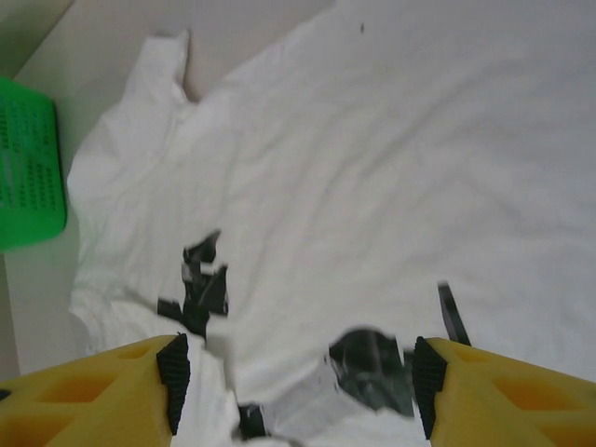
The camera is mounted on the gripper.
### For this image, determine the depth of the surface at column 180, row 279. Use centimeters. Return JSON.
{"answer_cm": 35.9}

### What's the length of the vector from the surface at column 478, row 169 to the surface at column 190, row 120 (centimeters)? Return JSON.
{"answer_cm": 25.5}

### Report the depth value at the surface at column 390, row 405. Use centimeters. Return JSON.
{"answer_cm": 24.3}

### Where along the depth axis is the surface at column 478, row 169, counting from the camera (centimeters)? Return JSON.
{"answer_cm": 21.0}

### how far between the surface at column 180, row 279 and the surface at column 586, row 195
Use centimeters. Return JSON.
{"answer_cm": 32.2}

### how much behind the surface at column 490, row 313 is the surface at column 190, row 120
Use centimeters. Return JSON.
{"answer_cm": 13.7}

